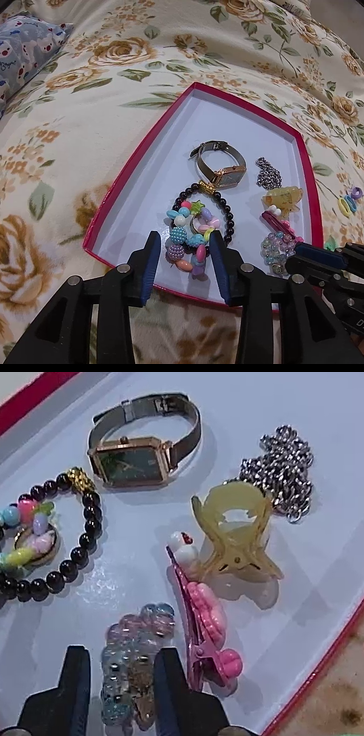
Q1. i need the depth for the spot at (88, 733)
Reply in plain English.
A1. The depth is 13.8 cm.

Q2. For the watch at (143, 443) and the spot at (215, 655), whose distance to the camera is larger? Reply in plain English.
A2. It's the watch at (143, 443).

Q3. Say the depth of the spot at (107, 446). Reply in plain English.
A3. It's about 18.5 cm away.

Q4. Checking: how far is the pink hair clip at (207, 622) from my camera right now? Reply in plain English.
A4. Around 13.9 cm.

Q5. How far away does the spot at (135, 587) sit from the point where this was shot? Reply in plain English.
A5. Approximately 16.9 cm.

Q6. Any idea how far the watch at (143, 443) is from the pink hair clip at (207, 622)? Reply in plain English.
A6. It comes to 8.7 cm.

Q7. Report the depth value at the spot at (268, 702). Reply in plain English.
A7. About 13.2 cm from the camera.

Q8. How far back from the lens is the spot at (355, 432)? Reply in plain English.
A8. It's 19.1 cm away.

